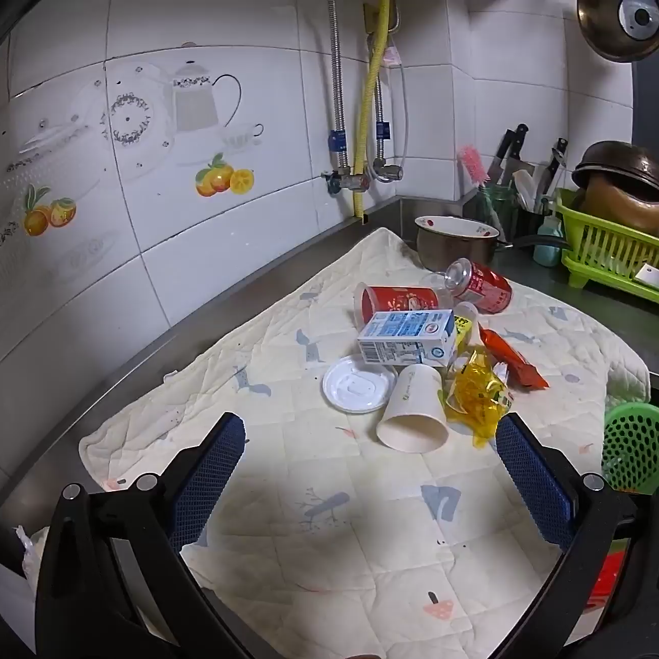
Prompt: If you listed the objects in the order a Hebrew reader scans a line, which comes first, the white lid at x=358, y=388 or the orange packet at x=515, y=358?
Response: the orange packet

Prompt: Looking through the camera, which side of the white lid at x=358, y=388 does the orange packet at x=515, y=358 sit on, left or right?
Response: right

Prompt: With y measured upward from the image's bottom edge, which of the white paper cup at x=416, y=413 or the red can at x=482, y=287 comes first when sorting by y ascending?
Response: the white paper cup

